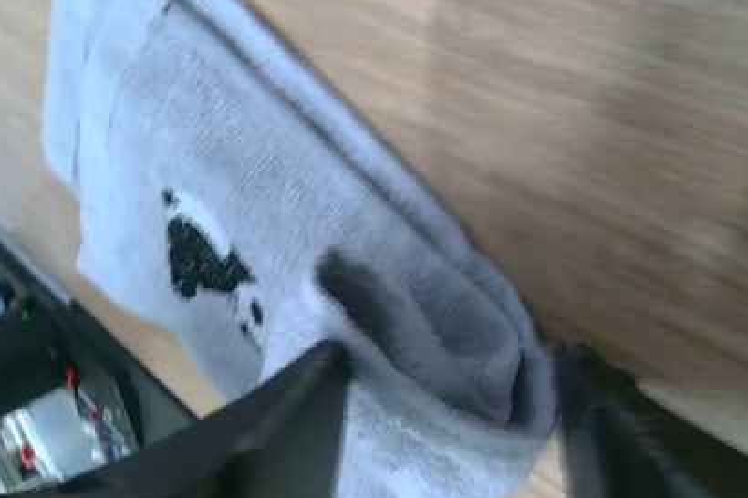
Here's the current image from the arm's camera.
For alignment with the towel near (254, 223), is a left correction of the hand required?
Yes.
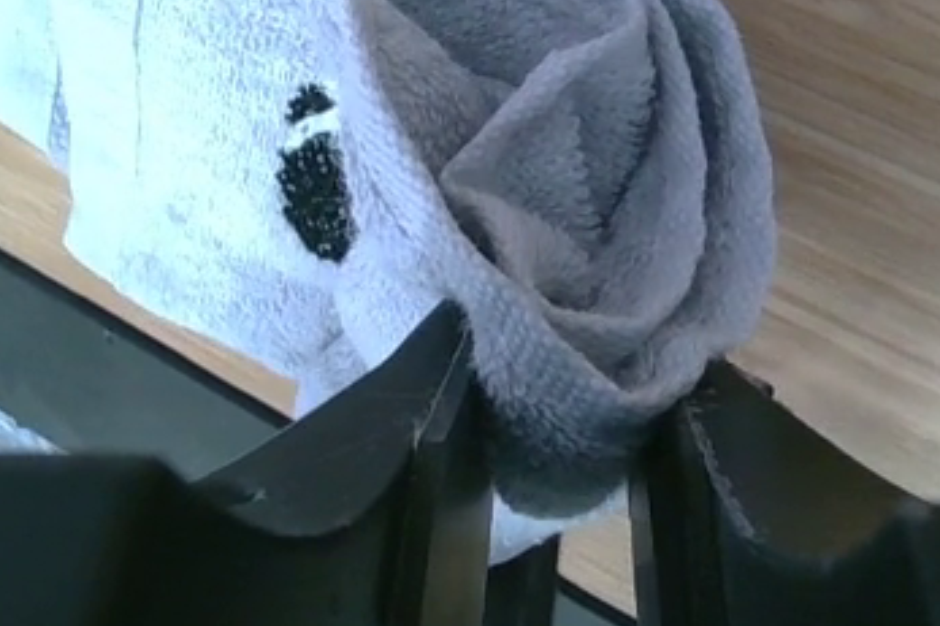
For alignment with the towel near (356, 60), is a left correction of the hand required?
Yes.
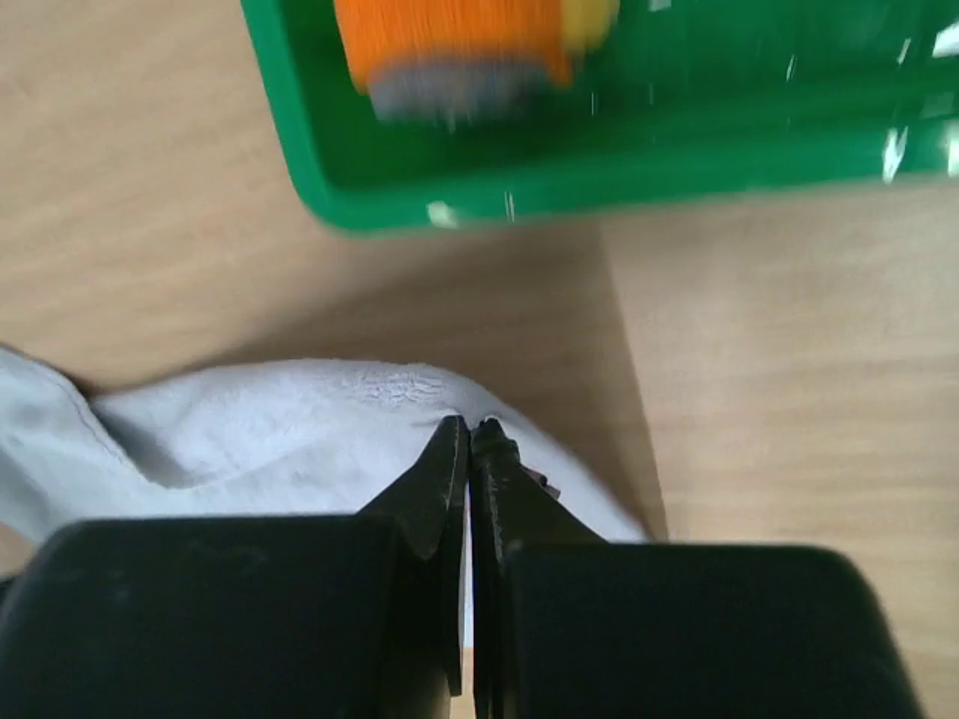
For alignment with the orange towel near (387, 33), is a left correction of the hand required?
Yes.
